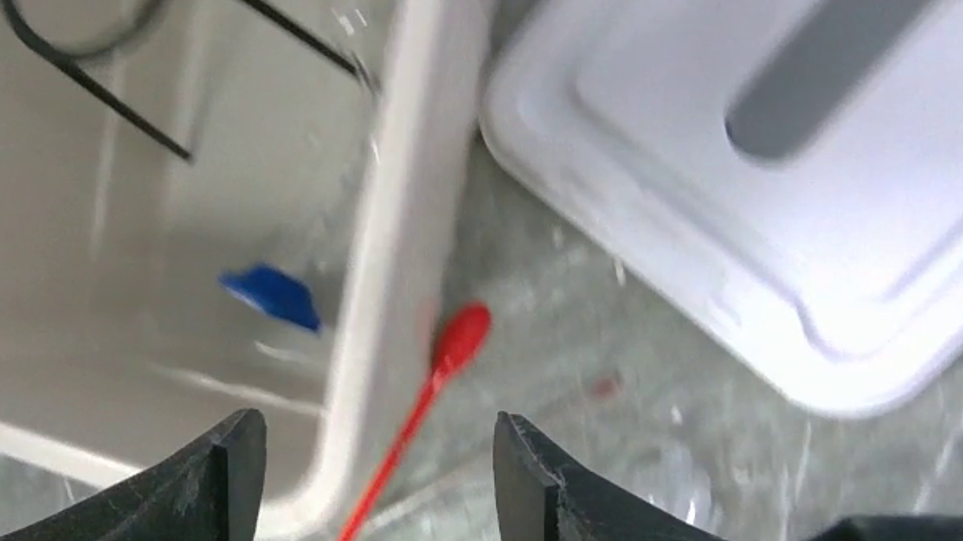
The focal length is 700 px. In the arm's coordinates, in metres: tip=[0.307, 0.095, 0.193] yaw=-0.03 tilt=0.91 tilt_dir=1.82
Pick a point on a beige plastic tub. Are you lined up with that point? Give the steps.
Beige plastic tub: pixel (395, 201)
Spot straight below the gripper: (528, 377)
Gap right in the picture ≈ -0.011 m
Gap up in the picture ≈ 0.057 m
Picture right, in the arm's axes = (cos(yaw), sin(yaw)) = (cos(-0.03), sin(-0.03)) = (1.000, -0.030)
Picture up, in the arm's axes = (-sin(yaw), cos(yaw)) = (0.030, 1.000)
Move = gap right × picture right + gap up × picture up = -0.011 × (1.000, -0.030) + 0.057 × (0.030, 1.000) = (-0.009, 0.057) m
Target = tip + move = (0.307, 0.095) + (-0.009, 0.057) = (0.298, 0.152) m
Length of the move = √((-0.009)² + 0.057²) = 0.058 m
Lined up (within 0.02 m)? 0.058 ≥ 0.02, so no
